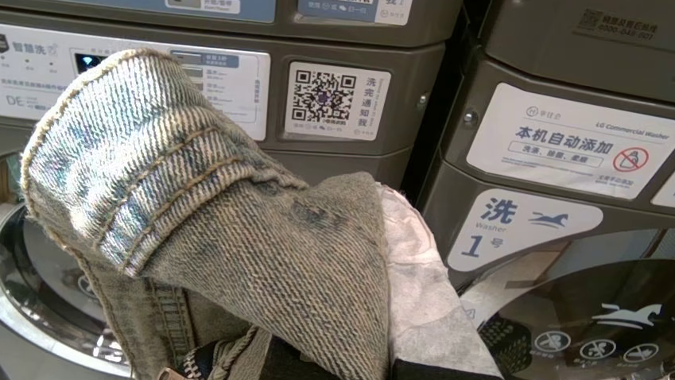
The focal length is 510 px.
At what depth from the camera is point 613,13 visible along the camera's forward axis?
0.456 meters

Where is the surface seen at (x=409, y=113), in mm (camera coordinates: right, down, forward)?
(78, -82, 569)

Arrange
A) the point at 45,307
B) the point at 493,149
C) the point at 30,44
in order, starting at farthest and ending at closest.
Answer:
the point at 45,307, the point at 493,149, the point at 30,44

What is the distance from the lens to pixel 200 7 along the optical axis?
0.460 metres

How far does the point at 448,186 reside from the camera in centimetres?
61.6

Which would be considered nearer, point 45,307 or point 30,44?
point 30,44

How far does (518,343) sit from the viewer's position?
81.6 centimetres

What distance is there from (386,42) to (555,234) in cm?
31.8

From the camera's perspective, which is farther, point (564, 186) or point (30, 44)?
point (564, 186)

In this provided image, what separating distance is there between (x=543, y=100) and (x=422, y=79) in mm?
118

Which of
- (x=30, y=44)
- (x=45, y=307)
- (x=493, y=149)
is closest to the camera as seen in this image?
(x=30, y=44)

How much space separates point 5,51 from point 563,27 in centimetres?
50.7

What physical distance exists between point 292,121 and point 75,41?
0.219 meters

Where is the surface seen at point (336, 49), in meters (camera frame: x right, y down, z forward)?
(-0.001, -0.132, 0.500)

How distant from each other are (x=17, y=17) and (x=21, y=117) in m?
0.116

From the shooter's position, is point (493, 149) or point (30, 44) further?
point (493, 149)

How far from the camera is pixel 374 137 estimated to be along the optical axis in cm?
57.9

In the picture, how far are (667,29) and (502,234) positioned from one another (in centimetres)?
27.4

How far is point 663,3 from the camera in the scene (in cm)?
44.6

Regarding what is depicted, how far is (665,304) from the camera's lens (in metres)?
0.763

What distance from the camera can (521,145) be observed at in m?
0.553

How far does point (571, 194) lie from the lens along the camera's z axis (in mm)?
591

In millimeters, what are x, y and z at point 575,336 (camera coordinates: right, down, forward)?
(367, 227, 804)
